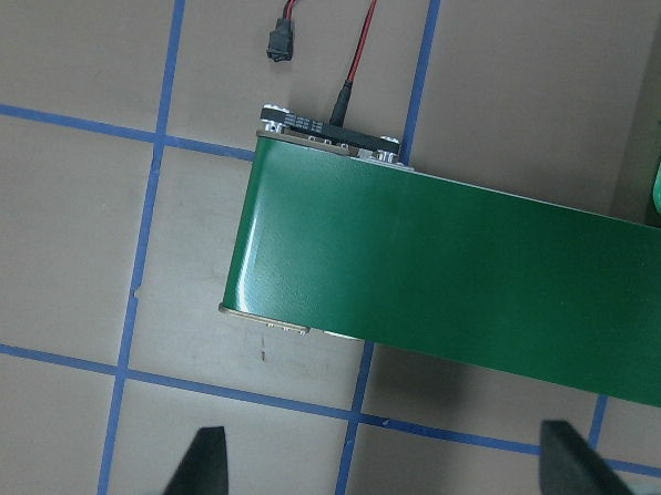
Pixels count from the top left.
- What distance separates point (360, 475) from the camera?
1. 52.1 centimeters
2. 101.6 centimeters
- 1
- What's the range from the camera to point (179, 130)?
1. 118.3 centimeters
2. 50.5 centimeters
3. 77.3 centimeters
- 2
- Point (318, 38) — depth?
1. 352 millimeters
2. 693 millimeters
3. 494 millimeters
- 3
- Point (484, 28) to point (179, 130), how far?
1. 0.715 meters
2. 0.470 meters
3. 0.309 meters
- 3
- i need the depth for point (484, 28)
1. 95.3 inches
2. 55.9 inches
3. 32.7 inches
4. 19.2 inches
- 4
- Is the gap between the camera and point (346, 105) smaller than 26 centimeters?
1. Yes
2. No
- 2
